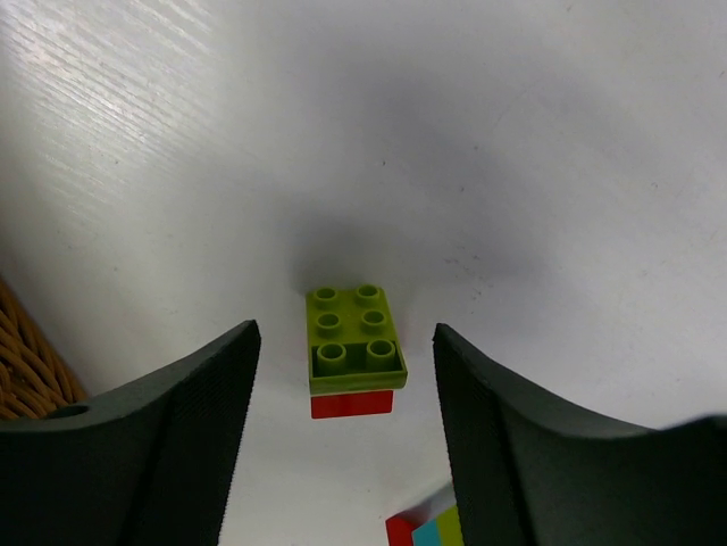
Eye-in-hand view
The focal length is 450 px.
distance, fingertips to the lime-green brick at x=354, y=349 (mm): 8
